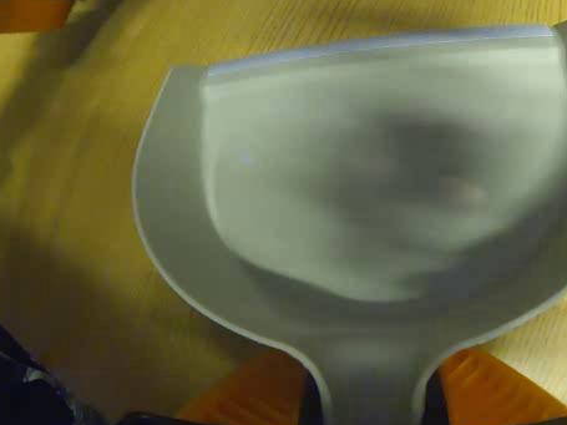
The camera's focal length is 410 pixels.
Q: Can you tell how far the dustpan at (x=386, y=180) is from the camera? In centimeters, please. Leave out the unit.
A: 15.8
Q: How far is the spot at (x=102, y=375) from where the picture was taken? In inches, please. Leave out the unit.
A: 8.3
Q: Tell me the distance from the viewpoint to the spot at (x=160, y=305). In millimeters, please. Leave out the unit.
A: 200
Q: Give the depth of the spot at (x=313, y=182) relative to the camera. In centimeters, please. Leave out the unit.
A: 17.0
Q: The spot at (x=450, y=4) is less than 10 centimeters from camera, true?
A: nope
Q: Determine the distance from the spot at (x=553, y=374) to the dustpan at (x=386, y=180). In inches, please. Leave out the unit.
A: 4.7
